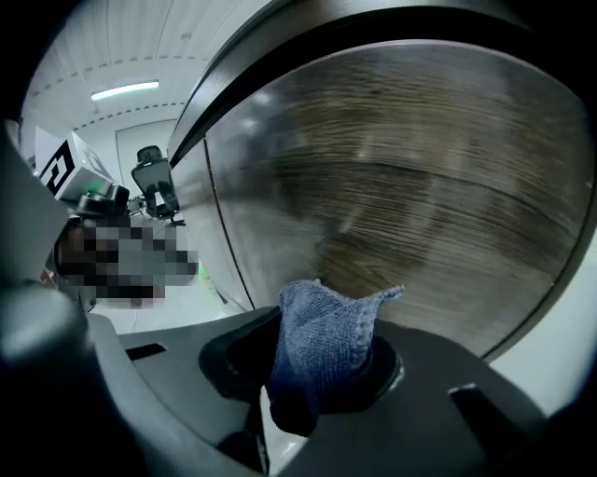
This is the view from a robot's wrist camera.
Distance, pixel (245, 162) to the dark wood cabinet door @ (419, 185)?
14.2 cm
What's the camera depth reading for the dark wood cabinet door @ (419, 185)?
5.7 cm
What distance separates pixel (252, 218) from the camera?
15.8 cm
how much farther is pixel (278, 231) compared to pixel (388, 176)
7.5 cm
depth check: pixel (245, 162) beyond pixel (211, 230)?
no
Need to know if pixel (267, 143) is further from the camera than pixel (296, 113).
yes
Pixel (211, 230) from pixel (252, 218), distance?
18.0 cm
